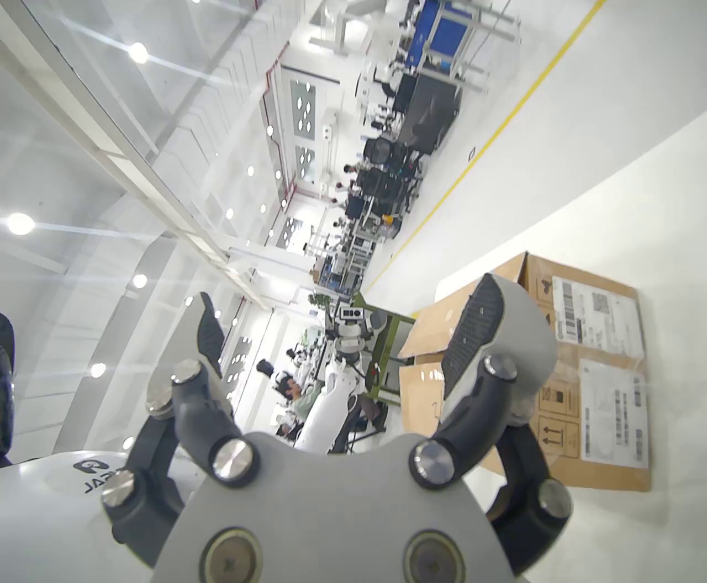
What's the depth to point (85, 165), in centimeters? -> About 257.9 cm from the camera.
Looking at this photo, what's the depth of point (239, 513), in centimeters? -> That's 5.0 cm.
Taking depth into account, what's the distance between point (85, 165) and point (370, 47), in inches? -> Looks like 170.6 in.
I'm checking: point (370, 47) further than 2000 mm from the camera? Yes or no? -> Yes
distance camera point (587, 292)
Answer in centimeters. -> Roughly 28.6 cm.
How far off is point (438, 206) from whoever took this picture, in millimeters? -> About 3196 mm.
